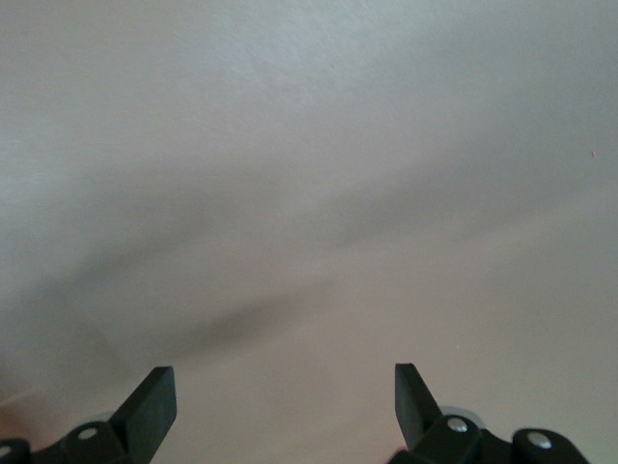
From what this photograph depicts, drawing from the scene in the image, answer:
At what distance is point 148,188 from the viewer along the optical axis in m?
0.245

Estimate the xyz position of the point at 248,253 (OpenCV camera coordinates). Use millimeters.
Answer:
(-45, 15, 272)

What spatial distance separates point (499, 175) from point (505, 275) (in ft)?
0.296

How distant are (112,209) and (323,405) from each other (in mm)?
233

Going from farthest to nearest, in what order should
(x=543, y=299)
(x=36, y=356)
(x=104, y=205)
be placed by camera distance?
(x=543, y=299) > (x=36, y=356) > (x=104, y=205)

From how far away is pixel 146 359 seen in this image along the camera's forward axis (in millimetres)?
280

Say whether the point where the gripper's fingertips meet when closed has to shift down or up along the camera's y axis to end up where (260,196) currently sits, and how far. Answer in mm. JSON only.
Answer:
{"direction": "up", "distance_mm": 85}

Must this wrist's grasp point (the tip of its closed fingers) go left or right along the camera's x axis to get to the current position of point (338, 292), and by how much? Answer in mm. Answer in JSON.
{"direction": "right", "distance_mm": 32}

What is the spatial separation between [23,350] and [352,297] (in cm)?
24.1

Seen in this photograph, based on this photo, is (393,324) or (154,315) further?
(393,324)

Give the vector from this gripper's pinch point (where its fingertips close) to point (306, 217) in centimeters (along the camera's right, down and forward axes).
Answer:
(0.7, -7.2, 10.8)

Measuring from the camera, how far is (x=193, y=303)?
275 millimetres

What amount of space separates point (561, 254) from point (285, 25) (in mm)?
297

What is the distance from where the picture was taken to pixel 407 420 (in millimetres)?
131

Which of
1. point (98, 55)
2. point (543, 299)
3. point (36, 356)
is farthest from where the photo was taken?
point (543, 299)

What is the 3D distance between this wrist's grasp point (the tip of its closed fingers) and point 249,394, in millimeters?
166

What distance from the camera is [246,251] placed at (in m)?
0.271

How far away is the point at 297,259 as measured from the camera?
0.921 feet

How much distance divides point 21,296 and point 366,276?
0.799 feet

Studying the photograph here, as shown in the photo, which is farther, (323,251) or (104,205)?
(323,251)

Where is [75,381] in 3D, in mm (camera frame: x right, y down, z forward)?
(-175, 110, 274)

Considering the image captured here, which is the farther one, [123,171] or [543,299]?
[543,299]

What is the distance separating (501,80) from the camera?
0.270 metres

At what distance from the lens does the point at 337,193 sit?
27.1cm

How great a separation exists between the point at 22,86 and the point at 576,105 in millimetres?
382

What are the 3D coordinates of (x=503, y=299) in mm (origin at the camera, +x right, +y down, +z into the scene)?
(171, 58, 330)

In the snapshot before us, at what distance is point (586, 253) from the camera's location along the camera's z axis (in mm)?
334
